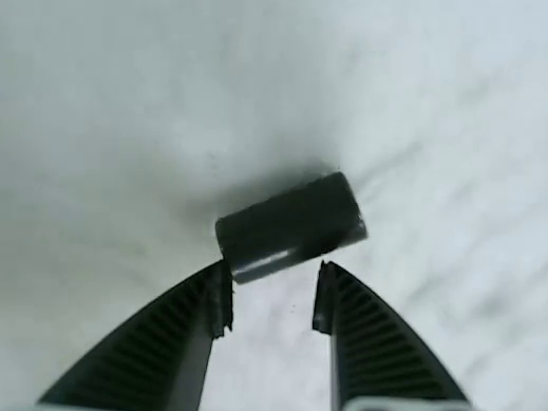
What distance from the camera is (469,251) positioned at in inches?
5.67

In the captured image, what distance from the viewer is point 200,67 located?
109mm

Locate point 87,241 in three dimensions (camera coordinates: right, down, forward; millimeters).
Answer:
(-53, 10, 134)

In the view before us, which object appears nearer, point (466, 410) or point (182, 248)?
point (466, 410)

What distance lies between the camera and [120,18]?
0.338 ft

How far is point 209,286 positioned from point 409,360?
2.03 inches

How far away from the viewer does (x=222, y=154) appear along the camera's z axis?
0.121 meters

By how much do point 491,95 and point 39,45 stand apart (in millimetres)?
108

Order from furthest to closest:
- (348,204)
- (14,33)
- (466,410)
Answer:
(348,204) → (14,33) → (466,410)

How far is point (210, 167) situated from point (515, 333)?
0.116 metres

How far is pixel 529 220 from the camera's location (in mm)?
138

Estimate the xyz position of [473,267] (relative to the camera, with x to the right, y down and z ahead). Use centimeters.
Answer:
(6.1, 1.9, 14.7)

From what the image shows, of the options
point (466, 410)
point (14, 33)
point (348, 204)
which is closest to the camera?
point (466, 410)

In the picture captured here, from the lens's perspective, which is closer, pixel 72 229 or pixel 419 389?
pixel 419 389

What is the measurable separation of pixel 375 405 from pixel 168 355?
42 millimetres

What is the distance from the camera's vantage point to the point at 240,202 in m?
0.130

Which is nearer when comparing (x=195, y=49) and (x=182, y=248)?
(x=195, y=49)

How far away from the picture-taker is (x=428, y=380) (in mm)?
88

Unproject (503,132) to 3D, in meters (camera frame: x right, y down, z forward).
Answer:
(0.059, -0.019, 0.125)

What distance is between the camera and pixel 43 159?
0.121 meters

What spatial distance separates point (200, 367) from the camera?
0.365 feet

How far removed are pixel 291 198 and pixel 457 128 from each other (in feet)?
0.152

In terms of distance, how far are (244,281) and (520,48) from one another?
9.1cm
